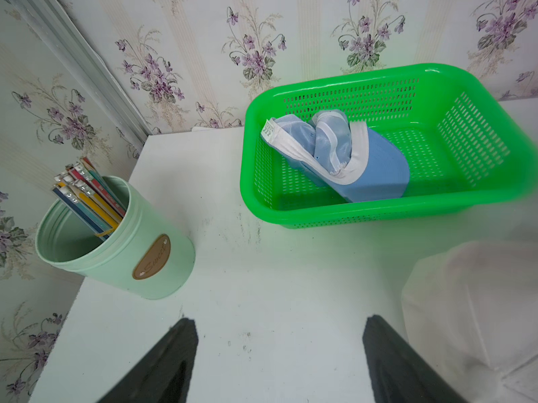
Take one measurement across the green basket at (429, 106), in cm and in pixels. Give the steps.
Real size ≈ 37.3 cm
Opposite edges: (242, 160), (519, 128)
Size in pixels = sqrt((519 - 242)^2 + (160 - 128)^2) = 279 px
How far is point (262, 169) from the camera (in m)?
0.373
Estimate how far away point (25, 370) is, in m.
0.341
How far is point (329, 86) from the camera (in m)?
0.409
